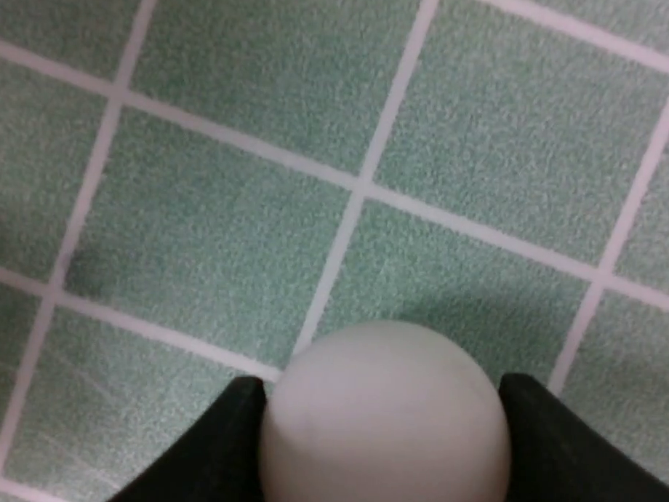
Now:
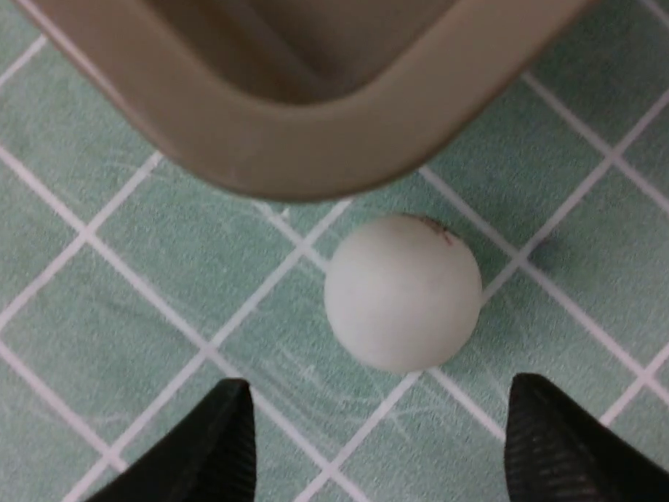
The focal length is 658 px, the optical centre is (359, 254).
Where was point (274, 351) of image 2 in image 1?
out of view
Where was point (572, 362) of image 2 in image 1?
[185, 403]
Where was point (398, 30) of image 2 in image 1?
out of view
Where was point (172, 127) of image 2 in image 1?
out of view
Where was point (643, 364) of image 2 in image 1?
[280, 367]
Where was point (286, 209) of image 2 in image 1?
out of view
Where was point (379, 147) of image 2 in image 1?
out of view
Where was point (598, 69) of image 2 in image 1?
out of view
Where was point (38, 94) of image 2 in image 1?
out of view
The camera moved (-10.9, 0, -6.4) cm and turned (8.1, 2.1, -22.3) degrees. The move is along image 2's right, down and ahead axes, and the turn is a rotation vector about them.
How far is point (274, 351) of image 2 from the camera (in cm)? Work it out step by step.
Match in image 1: out of view, so can't triangulate
Depth ≈ 18.4 cm
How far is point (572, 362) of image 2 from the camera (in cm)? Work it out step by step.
Match in image 1: (185, 403)
Lens distortion: small
Without the rotation = (185, 403) rotated by (-8.1, -2.1, 22.3) degrees = (89, 417)
Disparity in x = 89 - 572 = -483 px
Pixels from centre = 89 - 359 = -270 px
Depth = (focal length × move right - pixels from centre × move ahead) / disparity = (658 × (-10.9) - (-270) × (-6.4)) / (-483) = (-7172.2 - 1728) / (-483) = -8900.2 / (-483) = 18.4 cm
